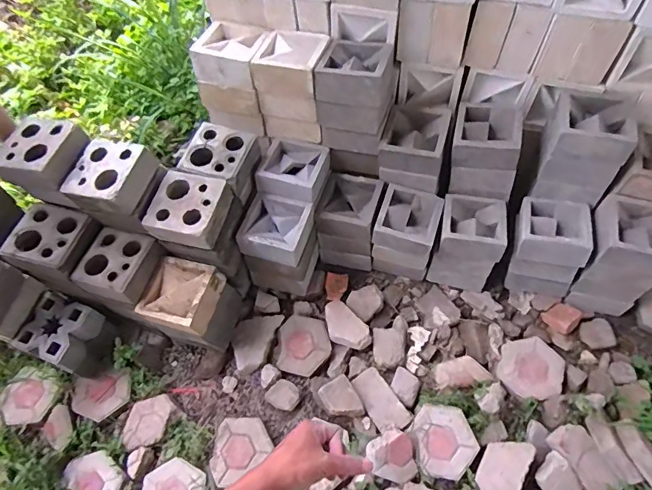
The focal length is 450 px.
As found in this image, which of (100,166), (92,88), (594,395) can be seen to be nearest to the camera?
(100,166)

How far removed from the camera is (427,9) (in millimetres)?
1276

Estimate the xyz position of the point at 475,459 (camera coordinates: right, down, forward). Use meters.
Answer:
(0.455, 0.650, 1.358)

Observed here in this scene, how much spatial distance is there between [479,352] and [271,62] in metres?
1.15

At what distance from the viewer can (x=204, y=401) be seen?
1480 millimetres

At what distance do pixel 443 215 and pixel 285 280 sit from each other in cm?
58.2

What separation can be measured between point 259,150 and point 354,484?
42.51 inches

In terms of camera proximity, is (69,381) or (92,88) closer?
(69,381)

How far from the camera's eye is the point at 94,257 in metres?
1.34

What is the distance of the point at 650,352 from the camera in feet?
4.93

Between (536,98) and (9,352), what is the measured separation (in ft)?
6.27

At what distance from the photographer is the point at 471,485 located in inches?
52.44

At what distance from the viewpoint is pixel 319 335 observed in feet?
4.92

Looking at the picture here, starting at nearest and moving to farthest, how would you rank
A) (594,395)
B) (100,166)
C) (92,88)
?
(100,166) → (594,395) → (92,88)

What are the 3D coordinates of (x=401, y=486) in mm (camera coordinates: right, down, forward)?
(224, 720, 1334)

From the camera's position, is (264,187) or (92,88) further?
(92,88)

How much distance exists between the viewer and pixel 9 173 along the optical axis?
3.874 ft

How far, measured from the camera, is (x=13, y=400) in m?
1.44

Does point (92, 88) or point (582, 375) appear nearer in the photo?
point (582, 375)

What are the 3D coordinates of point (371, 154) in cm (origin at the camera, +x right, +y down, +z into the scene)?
(15.0, -30.1, 149.1)

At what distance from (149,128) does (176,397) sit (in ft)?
3.73

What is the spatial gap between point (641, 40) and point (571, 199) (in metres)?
0.47

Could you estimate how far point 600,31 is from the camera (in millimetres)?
1213
